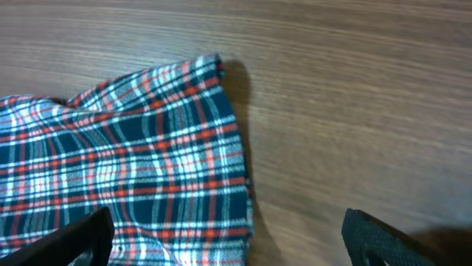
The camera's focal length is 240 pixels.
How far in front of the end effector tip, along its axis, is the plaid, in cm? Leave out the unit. 11.0
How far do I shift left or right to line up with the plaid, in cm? left 9.1
